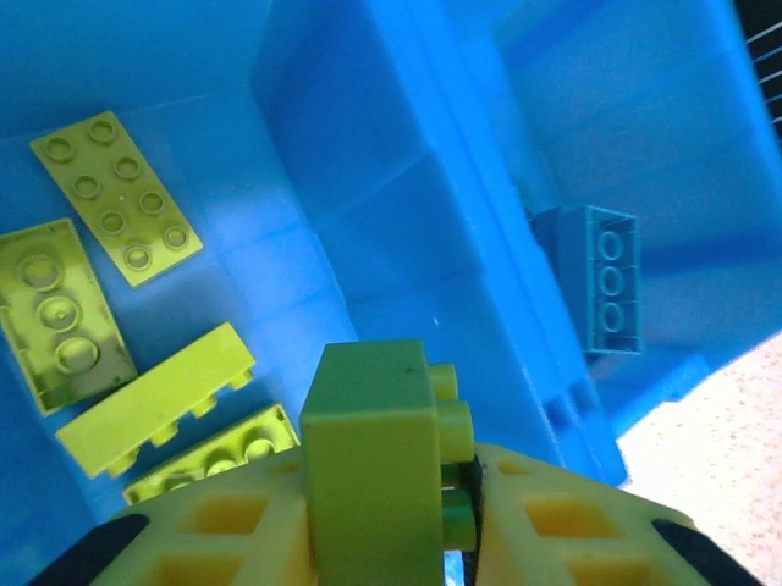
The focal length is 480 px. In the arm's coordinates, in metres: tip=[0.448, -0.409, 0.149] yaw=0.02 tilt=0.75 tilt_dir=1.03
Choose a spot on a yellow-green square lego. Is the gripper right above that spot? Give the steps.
Yellow-green square lego: at (264, 434)
Where the gripper would land: (274, 410)
Gap right in the image ~ -0.002 m
Gap up in the image ~ -0.009 m
Image right, in the arm's axes = (cos(yaw), sin(yaw)) = (cos(0.02), sin(0.02)) = (1.000, 0.020)
Image up, in the arm's axes = (-sin(yaw), cos(yaw)) = (-0.020, 1.000)
Move = gap right * image right + gap up * image up = -0.002 * (1.000, 0.020) + (-0.009) * (-0.020, 1.000) = (-0.002, -0.009) m
Target = tip + move = (0.448, -0.409) + (-0.002, -0.009) = (0.446, -0.418) m
Length of the move = sqrt((-0.002)**2 + (-0.009)**2) = 0.009 m
Lined up (within 0.02 m)? 0.009 < 0.02, so yes
